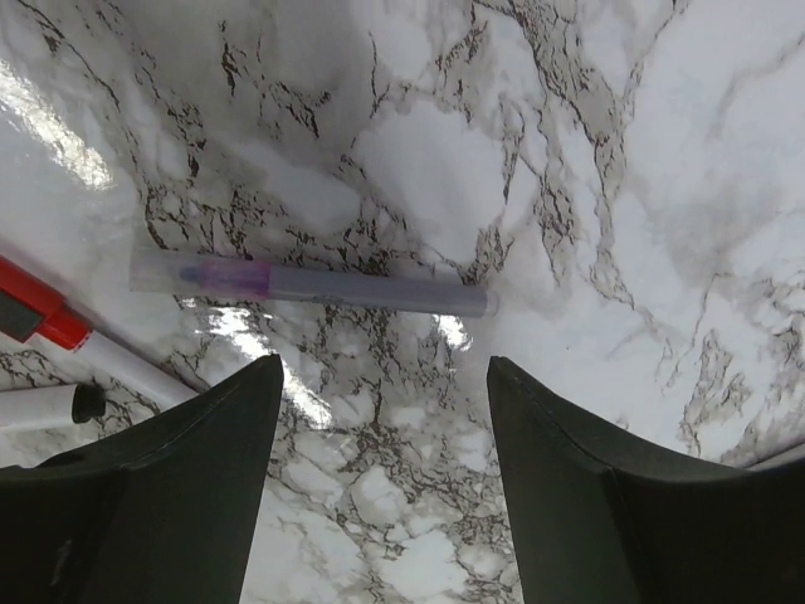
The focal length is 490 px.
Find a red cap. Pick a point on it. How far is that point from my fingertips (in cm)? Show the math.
Where the fingertips would meet: at (384, 370), depth ≈ 14.9 cm
Red cap: at (32, 307), depth ≈ 13.5 cm
Forward = object depth - fingertip depth = 13.5 - 14.9 = -1.4 cm
Right of the fingertips ≈ -9.7 cm
Down from the fingertips ≈ -1.9 cm
Distance = sqrt(forward^2 + right^2 + down^2) = sqrt((-1.4)^2 + (-9.7)^2 + (-1.9)^2) = 10.0 cm
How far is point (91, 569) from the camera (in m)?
0.063
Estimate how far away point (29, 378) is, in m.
0.156
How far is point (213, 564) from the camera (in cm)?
9.9
